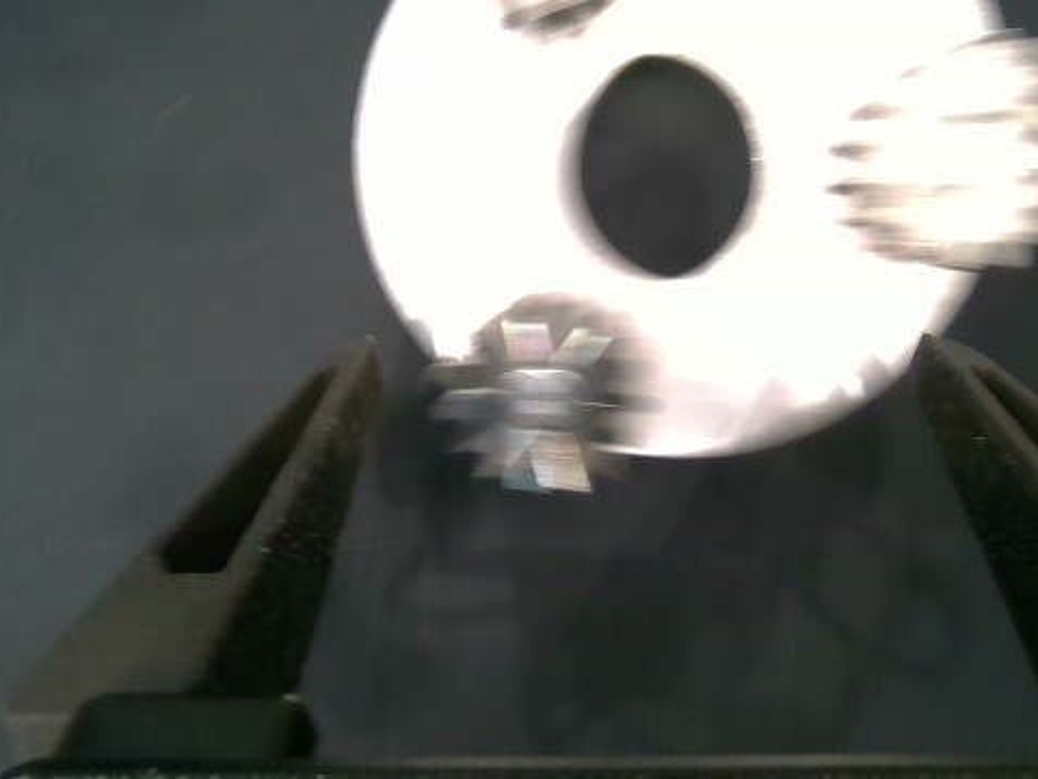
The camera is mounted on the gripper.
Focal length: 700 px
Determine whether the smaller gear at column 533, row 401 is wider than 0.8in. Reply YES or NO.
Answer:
YES
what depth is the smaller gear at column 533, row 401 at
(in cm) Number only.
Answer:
15.5
